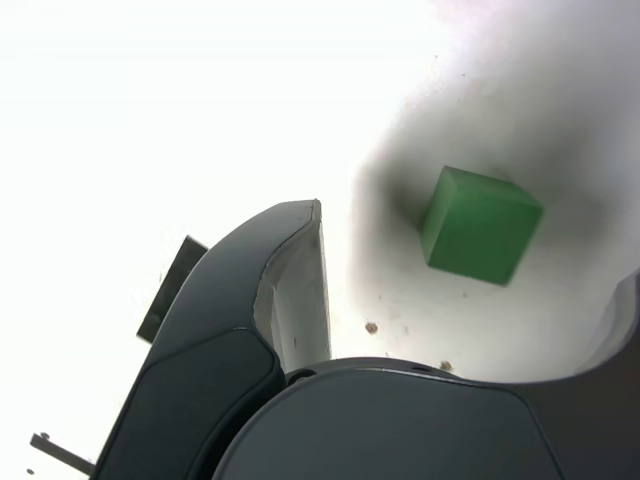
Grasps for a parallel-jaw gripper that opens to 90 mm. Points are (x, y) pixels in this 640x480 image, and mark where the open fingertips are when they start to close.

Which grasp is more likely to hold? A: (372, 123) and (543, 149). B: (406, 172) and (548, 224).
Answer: B

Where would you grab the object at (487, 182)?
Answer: [[390, 195], [550, 237]]

